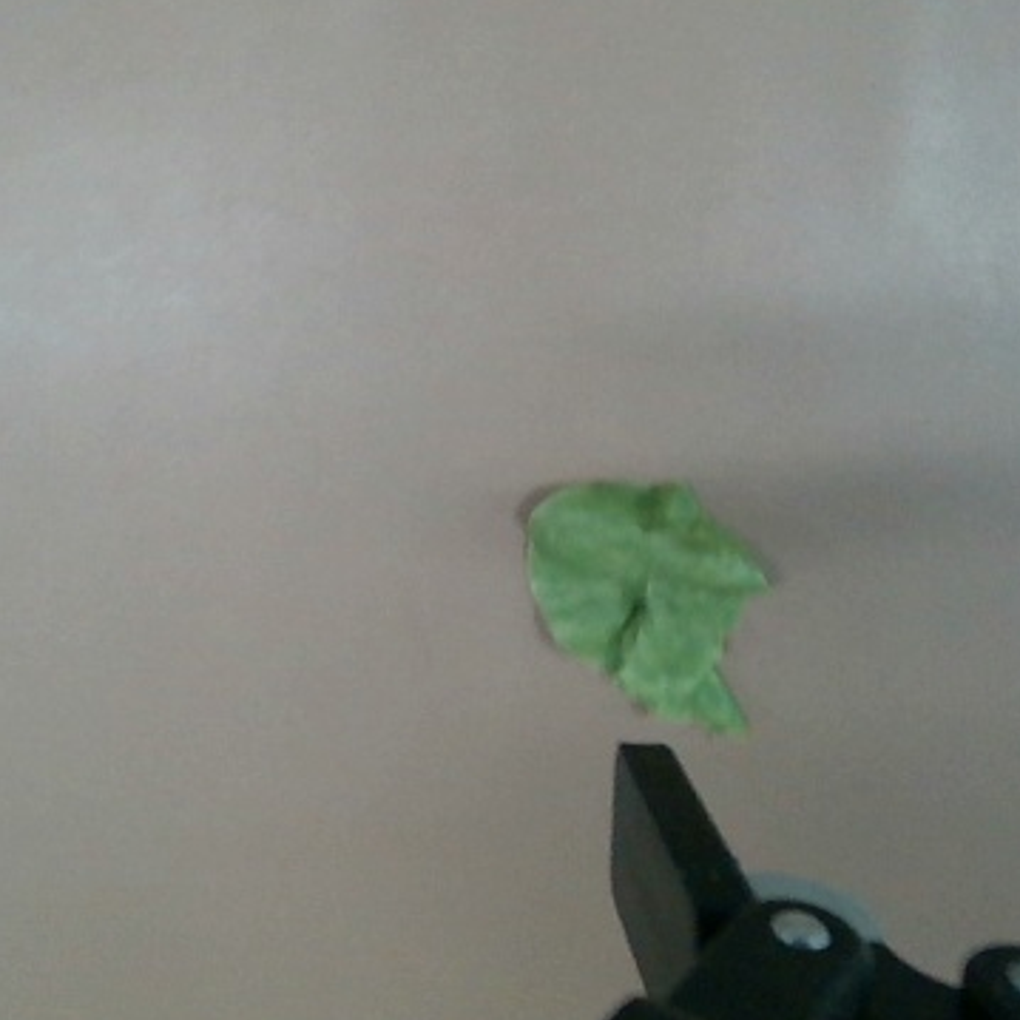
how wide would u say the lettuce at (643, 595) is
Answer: Looks like 10.1 centimetres.
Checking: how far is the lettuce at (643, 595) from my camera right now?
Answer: Looks like 52.2 centimetres.
